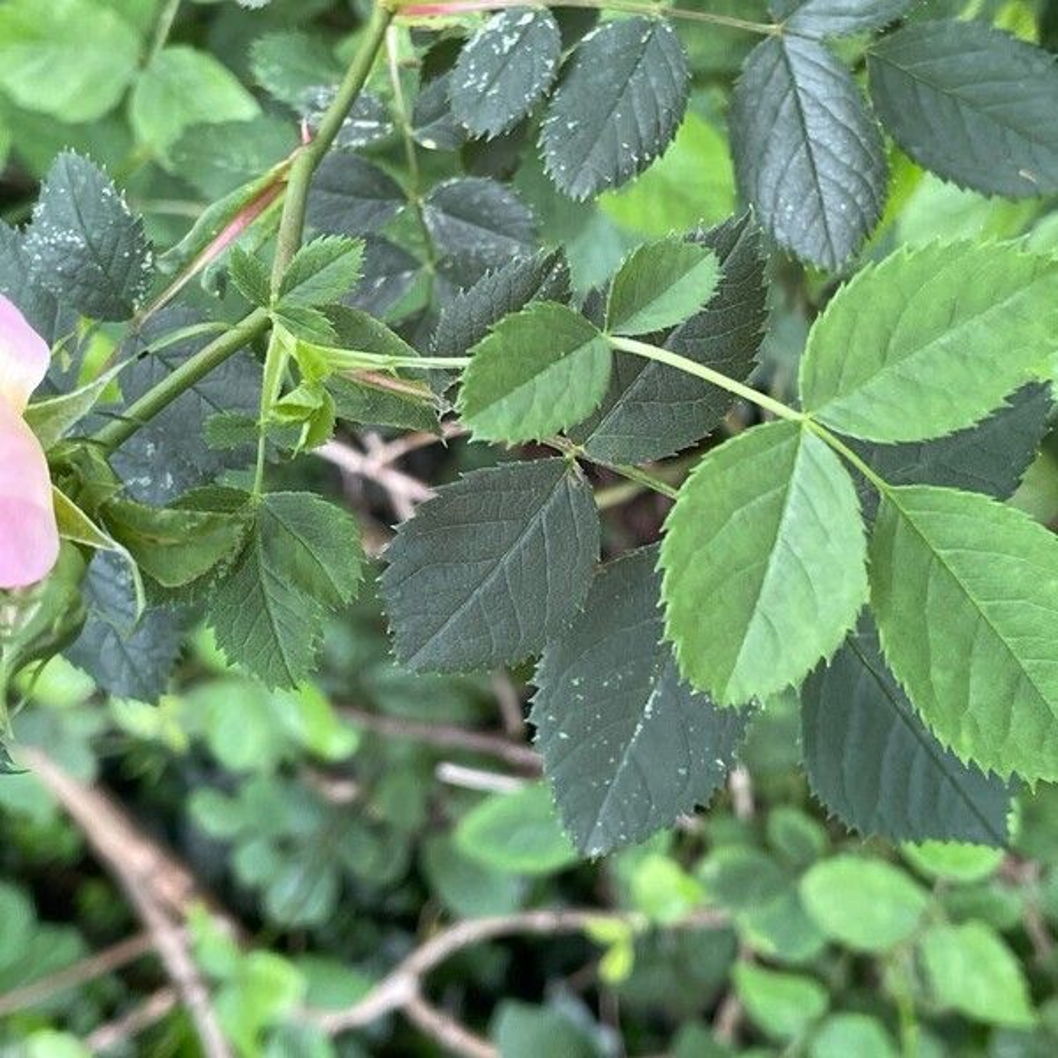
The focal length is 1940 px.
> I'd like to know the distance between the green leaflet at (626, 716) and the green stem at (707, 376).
About 0.041 metres.
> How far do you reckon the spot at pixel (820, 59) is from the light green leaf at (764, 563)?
About 0.079 metres.
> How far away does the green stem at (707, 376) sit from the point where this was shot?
About 0.198 metres.
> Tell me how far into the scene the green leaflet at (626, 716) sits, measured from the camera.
About 0.216 metres.
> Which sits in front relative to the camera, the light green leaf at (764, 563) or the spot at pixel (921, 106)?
The light green leaf at (764, 563).
